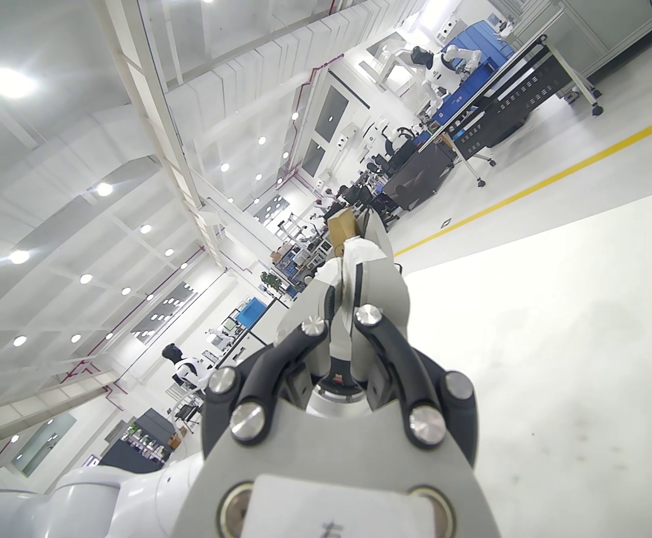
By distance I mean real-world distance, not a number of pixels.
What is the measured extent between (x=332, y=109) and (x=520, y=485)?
7354mm

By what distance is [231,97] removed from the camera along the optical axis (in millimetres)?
3652

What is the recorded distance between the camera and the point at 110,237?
4.59 meters

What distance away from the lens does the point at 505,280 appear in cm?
39.4

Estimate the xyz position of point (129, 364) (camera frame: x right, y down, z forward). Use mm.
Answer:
(-5256, 2793, 6165)

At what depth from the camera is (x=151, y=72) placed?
93.66 inches

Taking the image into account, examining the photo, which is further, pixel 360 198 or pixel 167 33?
pixel 360 198

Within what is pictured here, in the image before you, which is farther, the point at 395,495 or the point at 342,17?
the point at 342,17

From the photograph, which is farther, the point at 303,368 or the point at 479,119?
the point at 479,119

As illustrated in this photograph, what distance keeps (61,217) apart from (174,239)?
8.469ft

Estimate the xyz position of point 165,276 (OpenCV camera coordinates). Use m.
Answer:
(-4.416, 0.479, 6.528)

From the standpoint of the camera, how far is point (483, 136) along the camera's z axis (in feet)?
8.01

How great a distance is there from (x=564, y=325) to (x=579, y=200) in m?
1.68

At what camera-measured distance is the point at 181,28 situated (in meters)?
2.96

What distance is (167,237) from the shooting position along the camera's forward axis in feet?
19.42

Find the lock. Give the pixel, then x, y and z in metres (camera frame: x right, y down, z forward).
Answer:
(341, 227), at (0.011, -0.023, 0.175)

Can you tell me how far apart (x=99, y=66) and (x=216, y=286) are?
5.53 m

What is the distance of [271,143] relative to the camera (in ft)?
20.73
